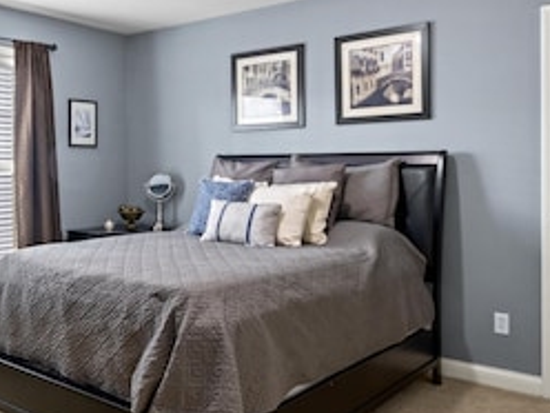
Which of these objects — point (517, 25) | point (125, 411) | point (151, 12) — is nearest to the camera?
point (125, 411)

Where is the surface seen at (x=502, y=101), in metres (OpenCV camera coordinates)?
(1.20, -0.60, 4.00)

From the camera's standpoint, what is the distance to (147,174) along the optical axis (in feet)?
17.4

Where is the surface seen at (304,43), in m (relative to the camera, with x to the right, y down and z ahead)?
(0.17, -1.13, 4.59)

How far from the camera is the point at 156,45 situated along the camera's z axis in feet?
17.3

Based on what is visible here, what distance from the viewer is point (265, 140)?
4.76m

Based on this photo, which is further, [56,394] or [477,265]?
[477,265]

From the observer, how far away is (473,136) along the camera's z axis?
409 centimetres

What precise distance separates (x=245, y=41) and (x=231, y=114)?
55cm

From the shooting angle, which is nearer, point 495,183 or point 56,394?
point 56,394

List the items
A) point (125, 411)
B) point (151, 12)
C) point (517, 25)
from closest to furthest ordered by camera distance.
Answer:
point (125, 411), point (517, 25), point (151, 12)

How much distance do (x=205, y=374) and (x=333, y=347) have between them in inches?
32.3

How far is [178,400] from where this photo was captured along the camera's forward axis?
2.19 meters

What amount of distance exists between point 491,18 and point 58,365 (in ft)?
9.98

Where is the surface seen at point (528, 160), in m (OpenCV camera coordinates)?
(1.31, -0.26, 3.96)

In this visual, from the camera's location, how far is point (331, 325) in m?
2.90

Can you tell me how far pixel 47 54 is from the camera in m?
4.56

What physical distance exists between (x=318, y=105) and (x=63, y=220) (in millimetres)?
2077

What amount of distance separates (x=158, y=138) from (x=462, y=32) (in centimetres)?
235

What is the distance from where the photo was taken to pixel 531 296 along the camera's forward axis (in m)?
4.00

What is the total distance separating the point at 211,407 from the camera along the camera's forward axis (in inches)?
85.4

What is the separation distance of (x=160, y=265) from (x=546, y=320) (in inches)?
87.6
